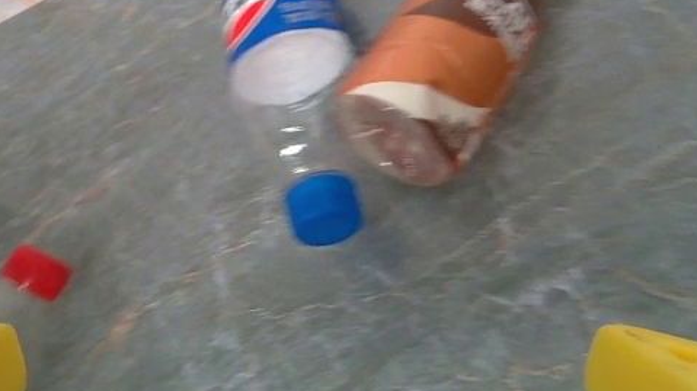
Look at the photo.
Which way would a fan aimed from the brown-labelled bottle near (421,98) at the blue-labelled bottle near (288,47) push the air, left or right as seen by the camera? left
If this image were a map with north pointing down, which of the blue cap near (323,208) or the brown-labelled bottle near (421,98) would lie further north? the blue cap
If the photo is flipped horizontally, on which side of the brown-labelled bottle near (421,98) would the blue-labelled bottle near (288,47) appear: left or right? right
